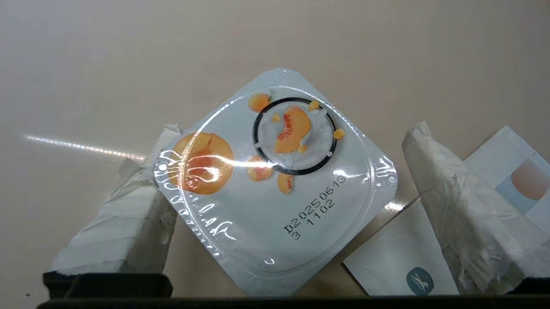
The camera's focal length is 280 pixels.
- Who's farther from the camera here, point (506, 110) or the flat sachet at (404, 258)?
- Point (506, 110)
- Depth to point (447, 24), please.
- 18.7cm
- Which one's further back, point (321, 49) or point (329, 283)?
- Point (321, 49)
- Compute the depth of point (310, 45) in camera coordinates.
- 18.2cm
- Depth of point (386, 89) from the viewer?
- 17.1cm
